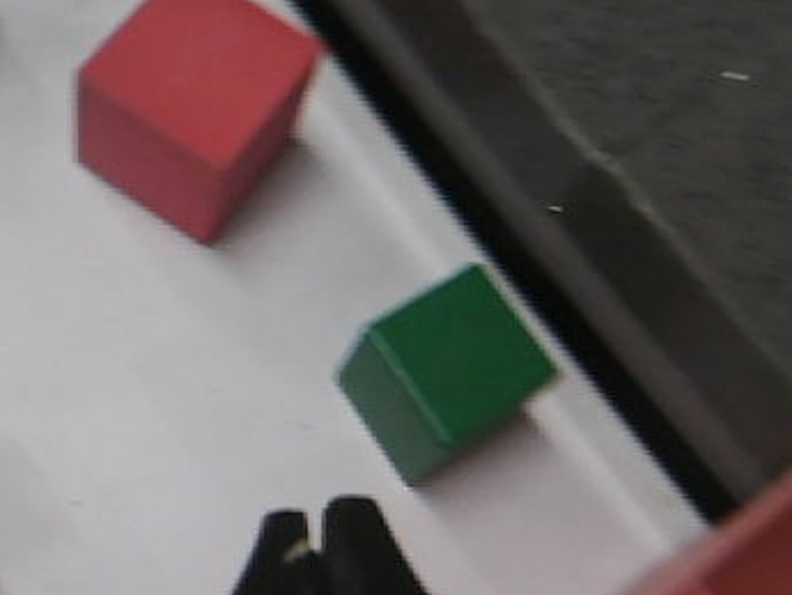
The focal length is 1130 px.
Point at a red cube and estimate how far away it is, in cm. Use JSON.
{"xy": [191, 93], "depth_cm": 36.4}
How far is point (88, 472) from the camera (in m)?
0.37
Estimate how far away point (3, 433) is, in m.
0.37
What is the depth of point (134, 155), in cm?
38.0
